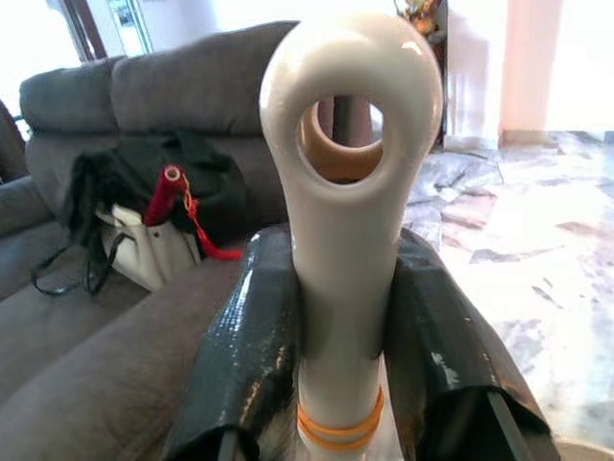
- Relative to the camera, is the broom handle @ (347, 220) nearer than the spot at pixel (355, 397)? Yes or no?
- Yes.
